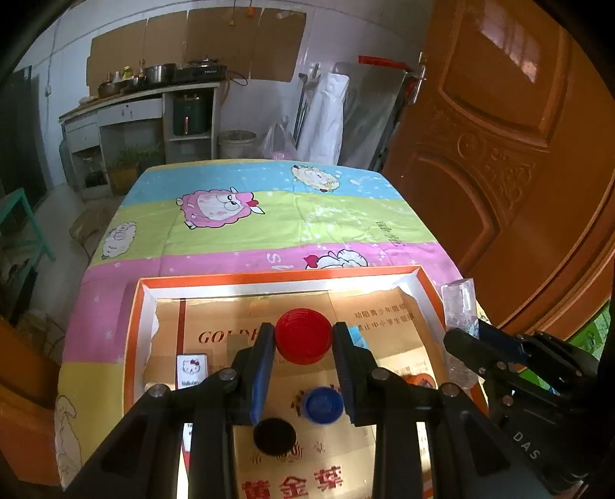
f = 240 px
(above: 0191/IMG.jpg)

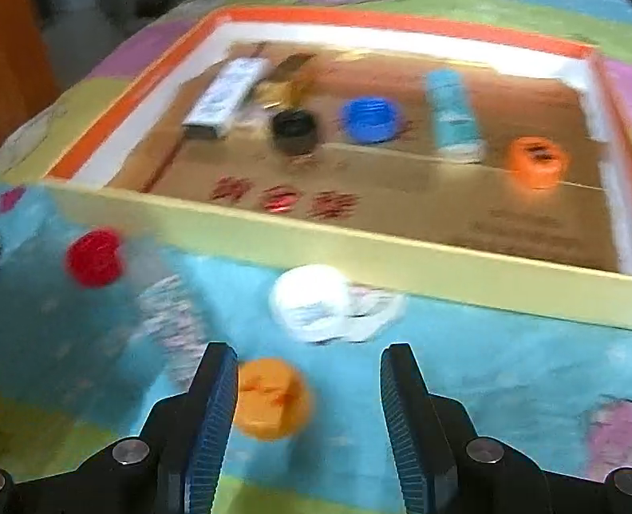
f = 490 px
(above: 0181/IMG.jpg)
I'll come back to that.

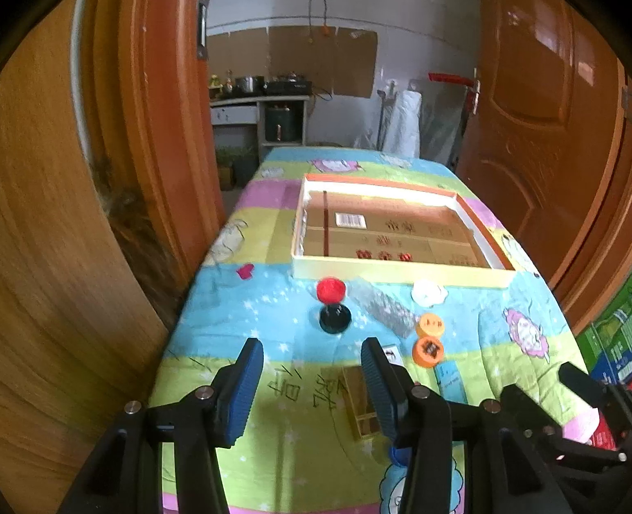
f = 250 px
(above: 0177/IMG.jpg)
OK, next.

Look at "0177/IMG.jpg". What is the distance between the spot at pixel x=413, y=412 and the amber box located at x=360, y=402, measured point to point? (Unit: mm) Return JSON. {"result_mm": 114}
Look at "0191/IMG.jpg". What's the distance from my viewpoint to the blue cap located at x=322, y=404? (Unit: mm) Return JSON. {"result_mm": 155}
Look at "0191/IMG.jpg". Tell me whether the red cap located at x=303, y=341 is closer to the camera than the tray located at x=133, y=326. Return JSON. {"result": true}
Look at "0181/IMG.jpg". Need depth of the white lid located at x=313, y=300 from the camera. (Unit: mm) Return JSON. {"result_mm": 202}
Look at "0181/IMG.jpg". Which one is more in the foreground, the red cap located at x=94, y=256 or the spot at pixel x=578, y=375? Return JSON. {"result": "spot at pixel x=578, y=375"}
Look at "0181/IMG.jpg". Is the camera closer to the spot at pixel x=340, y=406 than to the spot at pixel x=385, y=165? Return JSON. {"result": true}
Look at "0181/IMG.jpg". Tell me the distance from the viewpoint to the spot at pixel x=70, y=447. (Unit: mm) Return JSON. {"result_mm": 164}
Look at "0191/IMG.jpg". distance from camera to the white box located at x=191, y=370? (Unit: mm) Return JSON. {"result_mm": 150}
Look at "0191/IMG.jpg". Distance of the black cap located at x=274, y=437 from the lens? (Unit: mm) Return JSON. {"result_mm": 132}
